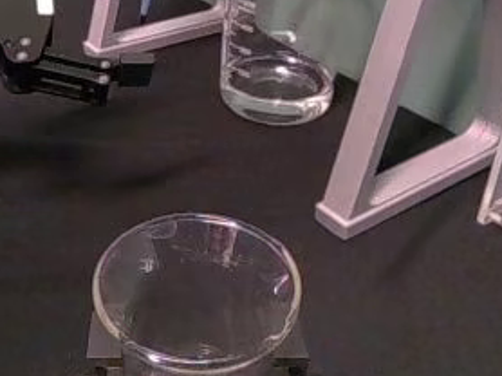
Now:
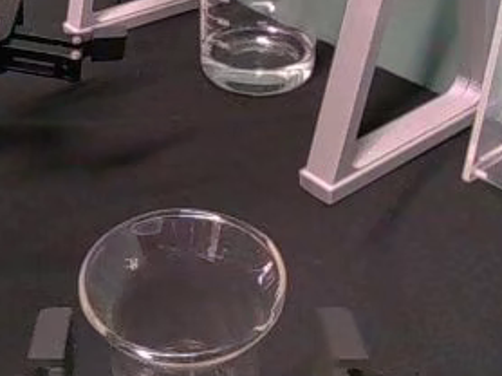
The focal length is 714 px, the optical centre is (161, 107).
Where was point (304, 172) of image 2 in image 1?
[320, 206]
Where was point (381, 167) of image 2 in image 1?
[397, 205]
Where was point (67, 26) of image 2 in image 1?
[88, 45]
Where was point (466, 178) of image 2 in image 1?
[481, 220]
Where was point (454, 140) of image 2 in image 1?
[469, 181]
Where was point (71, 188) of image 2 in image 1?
[88, 209]
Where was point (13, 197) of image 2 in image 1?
[30, 215]
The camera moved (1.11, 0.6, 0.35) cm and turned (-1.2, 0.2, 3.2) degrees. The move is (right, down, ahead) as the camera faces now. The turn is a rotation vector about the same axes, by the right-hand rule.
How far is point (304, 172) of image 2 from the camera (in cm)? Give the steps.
Match in image 1: (320, 206)
Lens distortion: small
Corrected for the turn = (320, 206) rotated by (1.2, -0.2, -3.2) degrees = (322, 182)
Disparity in x = 322 - 304 = 18 px
Pixels from centre = 322 - 161 = 161 px
Depth = (focal length * move right - pixels from centre * move ahead) / disparity = (714 * 1.11 - 161 * 0.35) / 18 = (792.54 - 56.35) / 18 = 736.19 / 18 = 40.9 cm
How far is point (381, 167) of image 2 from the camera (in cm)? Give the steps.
Match in image 1: (397, 205)
Lens distortion: small
Corrected for the turn = (397, 205) rotated by (1.2, -0.2, -3.2) degrees = (398, 177)
Disparity in x = 398 - 381 = 17 px
Pixels from centre = 398 - 161 = 237 px
Depth = (focal length * move right - pixels from centre * move ahead) / disparity = (714 * 1.11 - 237 * 0.35) / 17 = (792.54 - 82.95) / 17 = 709.59 / 17 = 41.7 cm
